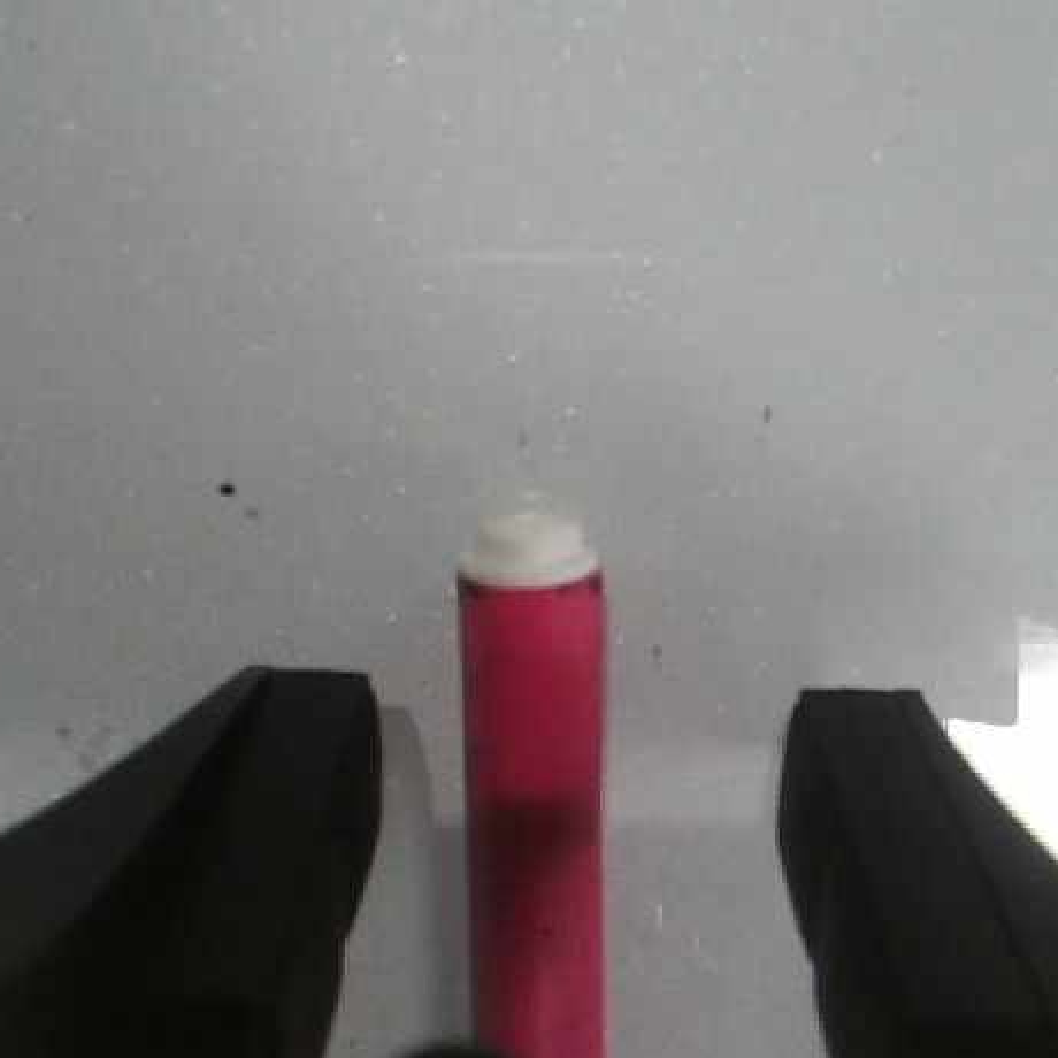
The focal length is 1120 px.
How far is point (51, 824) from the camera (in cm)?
8.3
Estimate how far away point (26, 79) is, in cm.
13.4
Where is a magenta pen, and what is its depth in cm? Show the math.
Position in the image: (530, 580)
Edges: (468, 808), (601, 808)
Size in pixels = 601 - 468 = 133 px
True size ≈ 1.6 cm
Distance from the camera = focal length * true size / size in pixels = 1120 * 1.6 / 133 = 13.5 cm
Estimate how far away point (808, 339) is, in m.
0.14
